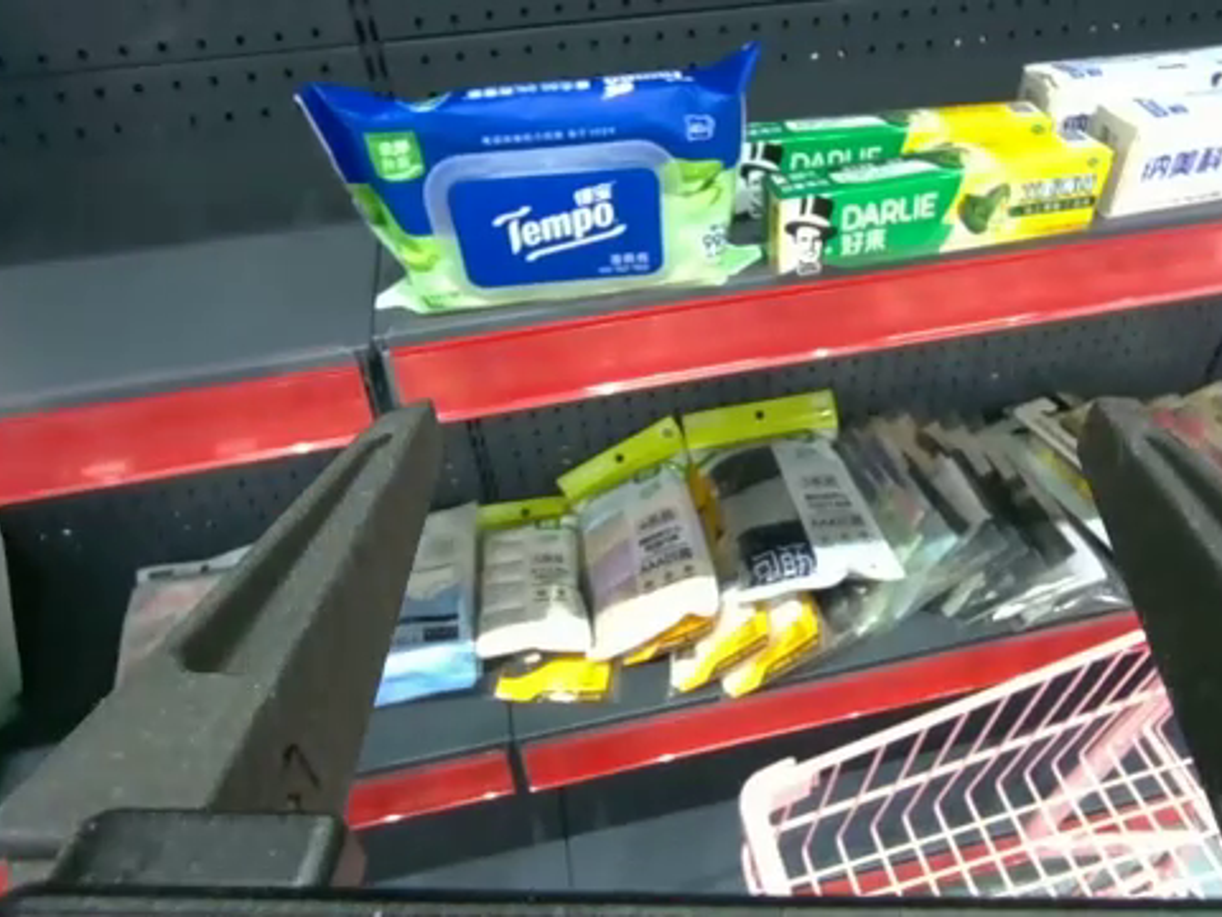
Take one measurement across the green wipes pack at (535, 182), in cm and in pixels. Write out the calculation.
True size: about 17.5 cm
Opposite edges: (356, 199), (734, 165)
Size in the image = sqrt((734 - 356)^2 + (199 - 165)^2) = 380 px
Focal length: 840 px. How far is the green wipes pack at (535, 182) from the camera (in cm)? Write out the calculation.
Depth = focal length * true size / size in the image = 840 * 17.5 / 380 = 38.7 cm
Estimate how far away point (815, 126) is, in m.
0.457
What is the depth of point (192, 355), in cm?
41.2
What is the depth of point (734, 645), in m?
0.796
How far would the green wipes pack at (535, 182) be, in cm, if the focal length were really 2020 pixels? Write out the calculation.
Depth = focal length * true size / size in the image = 2020 * 17.5 / 380 = 93.0 cm
